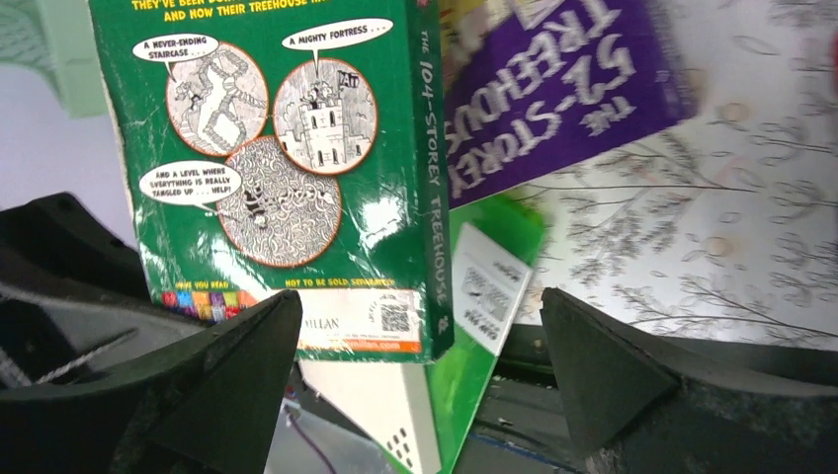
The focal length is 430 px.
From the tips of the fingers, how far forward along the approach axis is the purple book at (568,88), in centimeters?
7.8cm along the approach axis.
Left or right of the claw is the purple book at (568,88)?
Confirmed: right.
